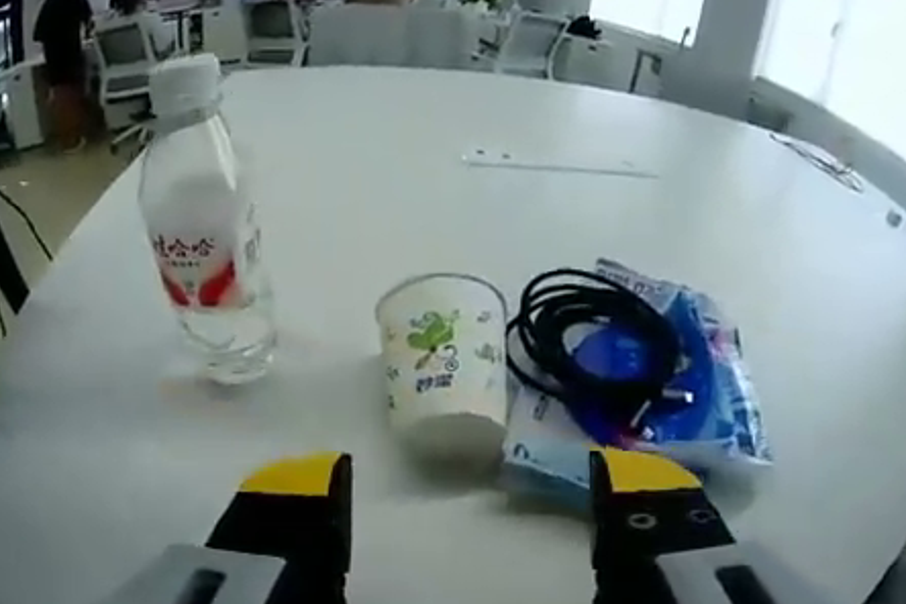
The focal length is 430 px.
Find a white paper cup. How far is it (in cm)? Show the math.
Position in the image: (439, 321)
Edges: (439, 274), (444, 459)
Apparent span = √((444 - 439)² + (459 - 274)²) = 185 px
True span ≈ 9.3 cm
Depth = focal length · true span / apparent span = 430 · 9.3 / 185 = 21.6 cm
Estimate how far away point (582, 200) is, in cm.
47.5
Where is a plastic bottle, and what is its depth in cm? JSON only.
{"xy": [198, 205], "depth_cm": 15.3}
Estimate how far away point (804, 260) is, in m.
0.46
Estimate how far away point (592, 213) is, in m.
0.45
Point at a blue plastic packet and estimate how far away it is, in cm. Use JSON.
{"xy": [711, 433], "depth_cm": 19.6}
